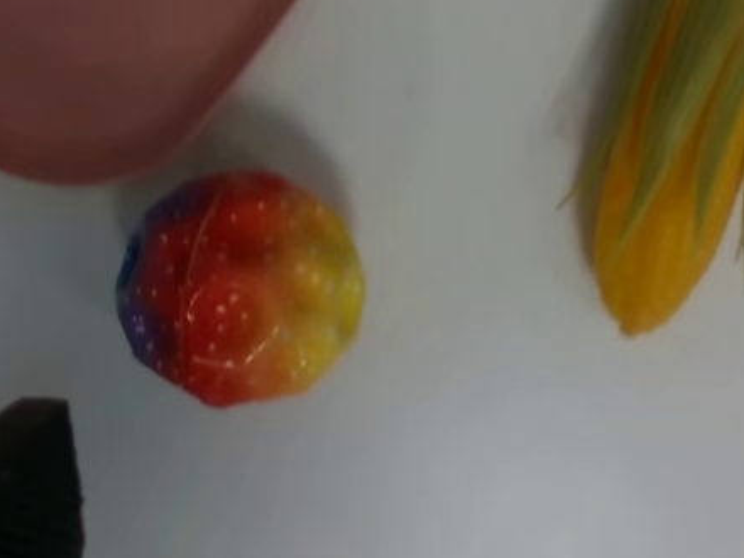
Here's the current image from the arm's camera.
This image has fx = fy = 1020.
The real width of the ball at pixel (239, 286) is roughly 6 cm.
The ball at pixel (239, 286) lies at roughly 25 cm from the camera.
